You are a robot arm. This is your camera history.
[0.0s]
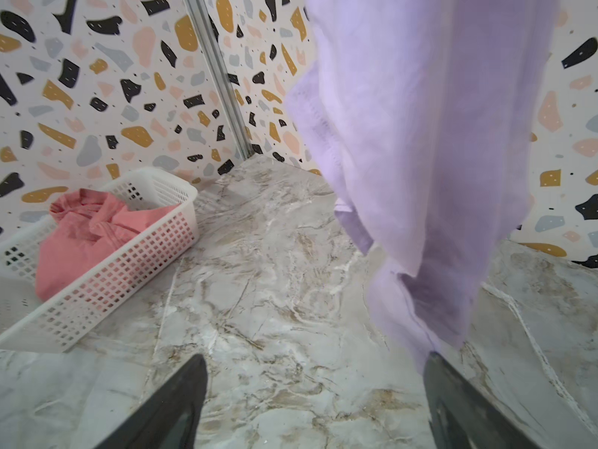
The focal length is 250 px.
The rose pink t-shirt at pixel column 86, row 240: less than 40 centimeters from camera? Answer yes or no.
No.
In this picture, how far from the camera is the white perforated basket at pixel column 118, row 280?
Approximately 44.2 centimeters.
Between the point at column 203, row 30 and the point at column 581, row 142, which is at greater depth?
The point at column 203, row 30.
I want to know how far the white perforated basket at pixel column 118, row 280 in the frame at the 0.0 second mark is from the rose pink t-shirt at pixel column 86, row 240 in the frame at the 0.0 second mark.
Approximately 10.8 centimeters.
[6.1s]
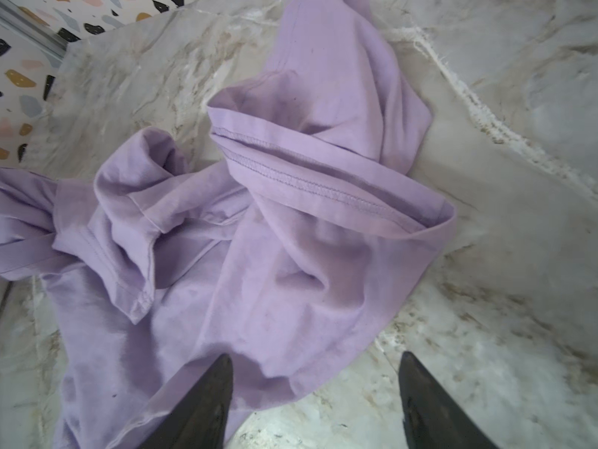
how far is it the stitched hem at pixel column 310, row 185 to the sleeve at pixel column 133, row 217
Approximately 14.2 centimeters.
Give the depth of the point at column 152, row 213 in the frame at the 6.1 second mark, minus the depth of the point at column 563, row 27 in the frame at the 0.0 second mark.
-5.8 centimeters.
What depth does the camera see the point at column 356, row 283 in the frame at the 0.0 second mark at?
Approximately 40.6 centimeters.
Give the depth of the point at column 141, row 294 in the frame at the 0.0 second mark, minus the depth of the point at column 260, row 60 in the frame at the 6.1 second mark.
21.4 centimeters.
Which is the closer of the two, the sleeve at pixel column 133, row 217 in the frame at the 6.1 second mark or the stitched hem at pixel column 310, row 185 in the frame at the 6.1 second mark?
The stitched hem.
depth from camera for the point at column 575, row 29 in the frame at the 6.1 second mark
Approximately 14.6 centimeters.
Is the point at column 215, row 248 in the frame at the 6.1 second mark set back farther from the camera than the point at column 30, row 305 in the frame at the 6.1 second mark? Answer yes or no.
No.
